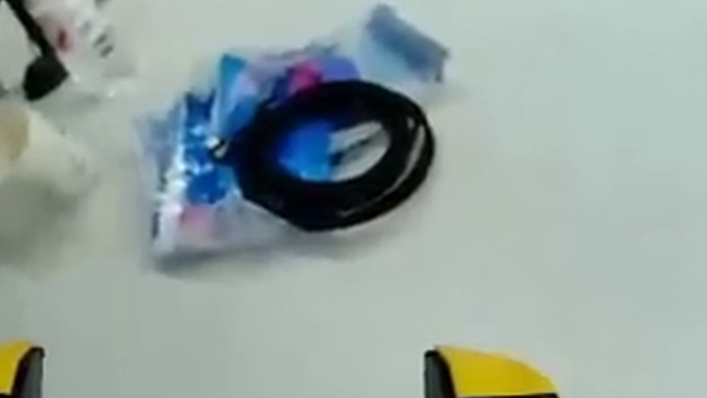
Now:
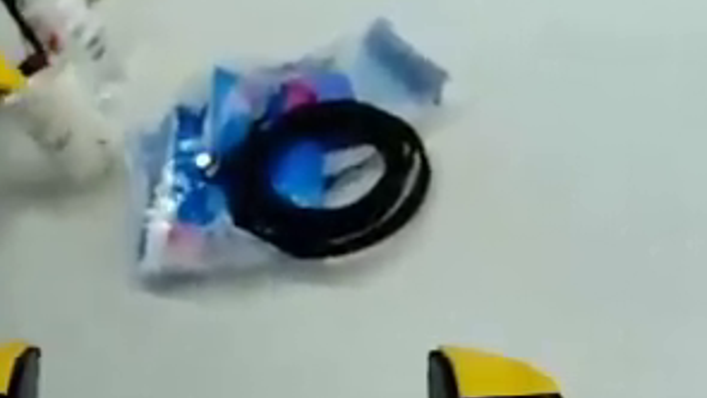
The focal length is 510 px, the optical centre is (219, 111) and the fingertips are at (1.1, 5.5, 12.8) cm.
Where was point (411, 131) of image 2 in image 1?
[415, 106]
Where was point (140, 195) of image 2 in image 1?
[150, 180]
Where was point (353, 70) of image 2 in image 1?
[357, 53]
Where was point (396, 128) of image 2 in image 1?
[401, 104]
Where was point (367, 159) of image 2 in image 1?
[373, 135]
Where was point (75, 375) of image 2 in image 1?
[86, 358]
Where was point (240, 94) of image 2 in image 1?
[248, 79]
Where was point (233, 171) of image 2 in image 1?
[242, 151]
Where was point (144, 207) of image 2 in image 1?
[156, 191]
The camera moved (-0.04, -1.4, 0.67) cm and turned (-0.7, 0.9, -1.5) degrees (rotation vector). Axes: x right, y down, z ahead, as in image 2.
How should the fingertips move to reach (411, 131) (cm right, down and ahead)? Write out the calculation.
In image 1: (415, 106)
Lens distortion: small
With the camera's turn undone = (415, 106) rotated by (0.7, -0.9, 1.5) degrees = (406, 105)
Shift in y = 105 − 131 = -26 px
Pixels from centre = 105 − 111 = -6 px
Depth = (focal length × move down − pixels from centre × move ahead) / shift = (510 × (-1.4) − (-6) × 0.67) / (-26) = (-714 − (-4.02)) / (-26) = -709.98 / (-26) = 27.3 cm
Right of the camera ≈ 10.8 cm
Down from the camera ≈ 1.1 cm
From the fingertips = (right, down, depth) − fingertips = (10.8, 1.1, 27.3) − (1.1, 5.5, 12.8) = (9.7, -4.4, 14.5) cm
Would closing now pinch that exact spot? no
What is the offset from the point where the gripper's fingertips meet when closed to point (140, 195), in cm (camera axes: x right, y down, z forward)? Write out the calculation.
In image 1: (150, 180)
Lens distortion: small
With the camera's turn undone = (150, 180) rotated by (0.7, -0.9, 1.5) degrees = (140, 172)
Shift in y = 172 − 195 = -23 px
Pixels from centre = 172 − 111 = 61 px
Depth = (focal length × move down − pixels from centre × move ahead) / shift = (510 × (-1.4) − 61 × 0.67) / (-23) = (-714 − 40.87) / (-23) = -754.87 / (-23) = 32.8 cm
Right of the camera ≈ -5.2 cm
Down from the camera ≈ 5.5 cm
From the fingertips = (right, down, depth) − fingertips = (-5.2, 5.5, 32.8) − (1.1, 5.5, 12.8) = (-6.3, 0.0, 20.0) cm
Would closing now pinch that exact spot? no
